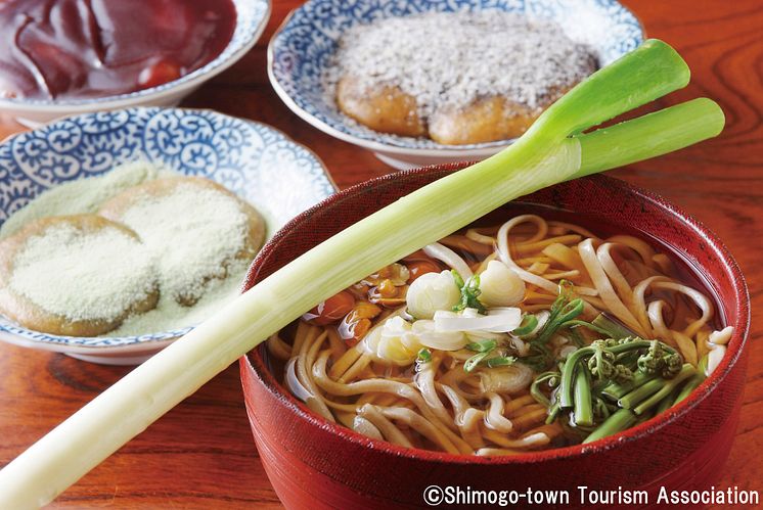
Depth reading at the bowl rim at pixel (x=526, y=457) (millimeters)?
375mm
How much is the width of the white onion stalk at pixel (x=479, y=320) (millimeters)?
7mm
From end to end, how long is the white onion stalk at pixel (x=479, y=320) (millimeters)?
28mm
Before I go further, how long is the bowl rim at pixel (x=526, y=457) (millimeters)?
145mm
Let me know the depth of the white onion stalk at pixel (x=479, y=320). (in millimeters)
439mm
